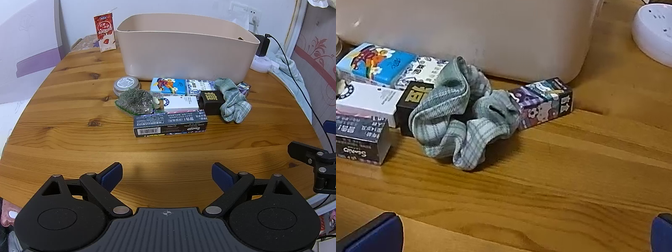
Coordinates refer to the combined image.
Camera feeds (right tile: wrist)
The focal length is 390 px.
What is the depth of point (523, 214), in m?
0.254
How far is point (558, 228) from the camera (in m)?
0.247
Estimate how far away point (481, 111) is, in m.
0.268
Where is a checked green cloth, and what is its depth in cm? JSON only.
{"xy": [458, 120], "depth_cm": 26.3}
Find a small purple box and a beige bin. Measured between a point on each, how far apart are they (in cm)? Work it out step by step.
Small purple box: at (542, 101), depth ≈ 30.5 cm
Beige bin: at (463, 10), depth ≈ 29.9 cm
Offset in the image plane ≈ 9.7 cm
Depth offset = 30.5 − 29.9 = 0.6 cm
Straight-line distance = √(offset in the image plane² + depth offset²) = √(9.7² + 0.6²) = 9.7 cm
